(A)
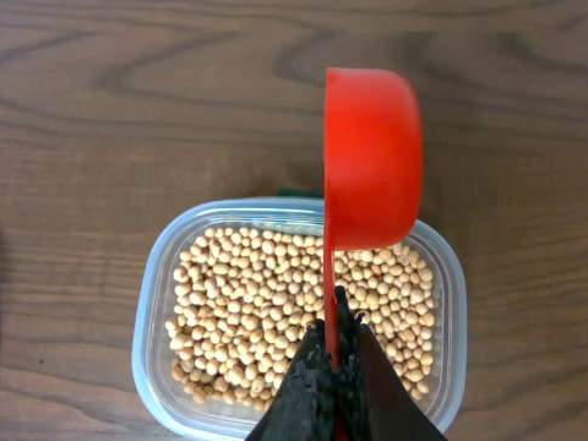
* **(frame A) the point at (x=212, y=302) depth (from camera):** 21.3 centimeters
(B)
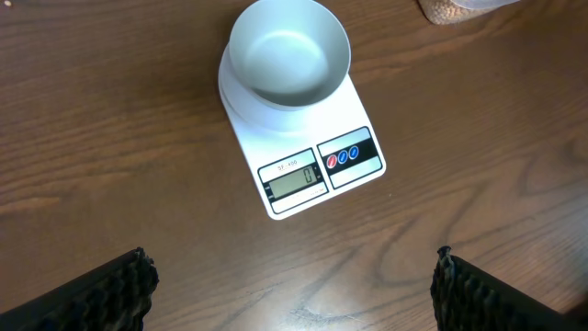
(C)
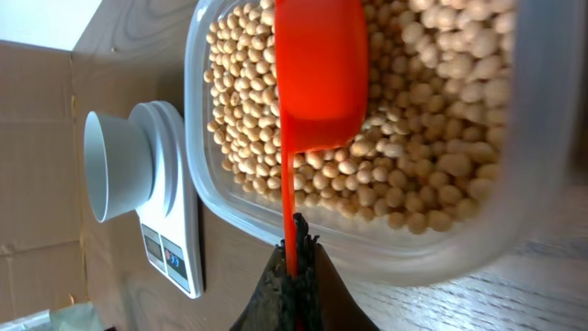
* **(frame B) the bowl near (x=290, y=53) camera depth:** 33.7 centimeters
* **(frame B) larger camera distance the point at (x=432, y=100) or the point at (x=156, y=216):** the point at (x=432, y=100)
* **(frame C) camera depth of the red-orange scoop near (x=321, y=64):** 9.6 centimeters
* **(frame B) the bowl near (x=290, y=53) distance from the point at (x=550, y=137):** 38.6 centimeters
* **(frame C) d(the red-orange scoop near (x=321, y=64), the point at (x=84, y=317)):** 127.6 centimeters
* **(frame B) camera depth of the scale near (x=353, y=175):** 35.1 centimeters
